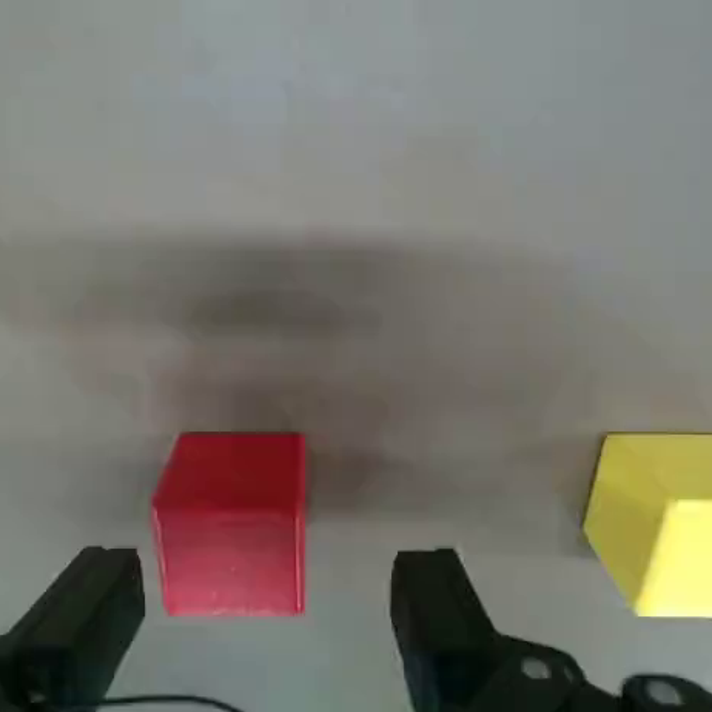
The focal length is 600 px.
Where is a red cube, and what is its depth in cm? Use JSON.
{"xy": [231, 521], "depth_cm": 18.3}
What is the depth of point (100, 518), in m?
0.249
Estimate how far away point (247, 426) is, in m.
0.233
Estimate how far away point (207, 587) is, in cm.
19.2
